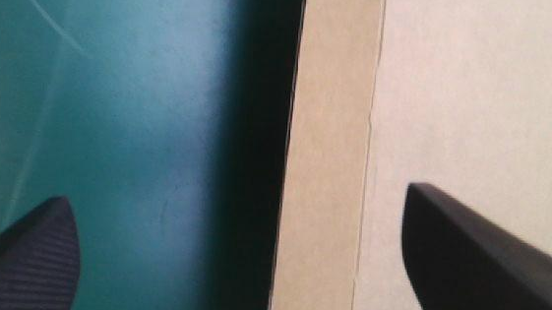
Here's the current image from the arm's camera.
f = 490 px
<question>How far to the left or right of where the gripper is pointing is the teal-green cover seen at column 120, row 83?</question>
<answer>left by 61 mm</answer>
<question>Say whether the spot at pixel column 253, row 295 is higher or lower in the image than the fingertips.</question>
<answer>lower</answer>
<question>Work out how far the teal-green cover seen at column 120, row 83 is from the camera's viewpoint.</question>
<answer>263 mm</answer>
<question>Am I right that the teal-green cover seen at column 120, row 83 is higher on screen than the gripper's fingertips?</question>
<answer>yes</answer>
